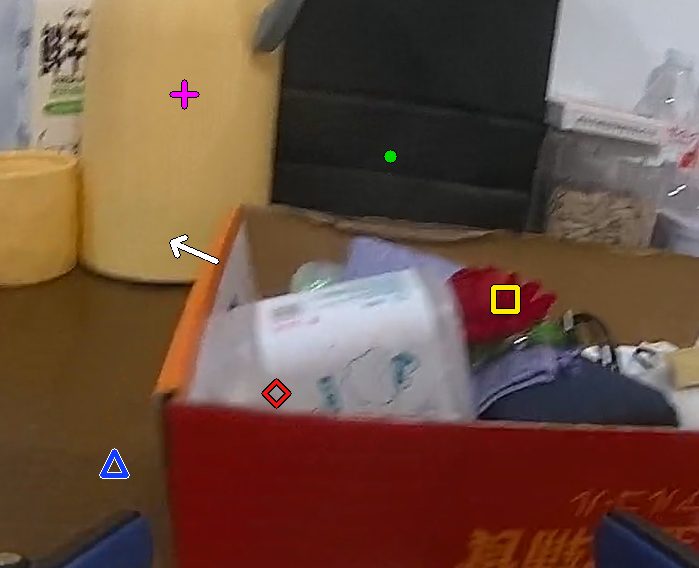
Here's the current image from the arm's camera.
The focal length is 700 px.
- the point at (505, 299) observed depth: 26.1 cm
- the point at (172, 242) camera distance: 44.6 cm
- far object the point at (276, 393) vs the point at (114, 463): The point at (114, 463)
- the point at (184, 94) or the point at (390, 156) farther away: The point at (390, 156)
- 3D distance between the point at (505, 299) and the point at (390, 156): 33.7 cm
